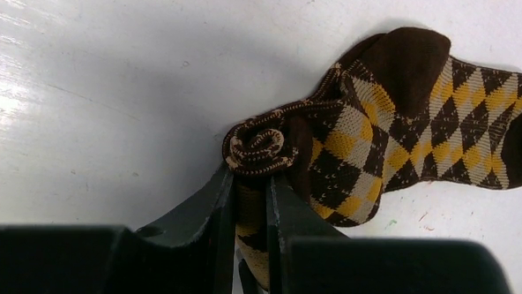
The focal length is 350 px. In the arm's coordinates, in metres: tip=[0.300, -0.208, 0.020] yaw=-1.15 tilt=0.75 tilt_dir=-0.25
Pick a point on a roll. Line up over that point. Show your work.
Roll: at (260, 145)
Where the gripper would land: (242, 159)
Offset right in the image ≈ -0.002 m
Offset up in the image ≈ 0.013 m
Image right, in the arm's axes = (cos(yaw), sin(yaw)) = (cos(-1.15), sin(-1.15)) = (0.408, -0.913)
Image up, in the arm's axes = (-sin(yaw), cos(yaw)) = (0.913, 0.408)
Move = offset right * image right + offset up * image up = -0.002 * (0.408, -0.913) + 0.013 * (0.913, 0.408) = (0.011, 0.007) m
Goal = tip + move = (0.300, -0.208) + (0.011, 0.007) = (0.311, -0.201) m
Distance to move = sqrt(0.011^2 + 0.007^2) = 0.013 m
Already lined up (within 0.02 m)? 0.013 < 0.02, so yes
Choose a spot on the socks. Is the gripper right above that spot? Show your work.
Socks: at (428, 121)
Where the gripper would land: (242, 159)
Offset right in the image ≈ 0.108 m
Offset up in the image ≈ 0.006 m
Image right, in the arm's axes = (cos(yaw), sin(yaw)) = (cos(-1.15), sin(-1.15)) = (0.408, -0.913)
Image up, in the arm's axes = (-sin(yaw), cos(yaw)) = (0.913, 0.408)
Move = offset right * image right + offset up * image up = 0.108 * (0.408, -0.913) + 0.006 * (0.913, 0.408) = (0.050, -0.096) m
Goal = tip + move = (0.300, -0.208) + (0.050, -0.096) = (0.350, -0.304) m
Distance to move = sqrt(0.050^2 + (-0.096)^2) = 0.108 m
Lined up (within 0.02 m)? 0.108 >= 0.02, so no
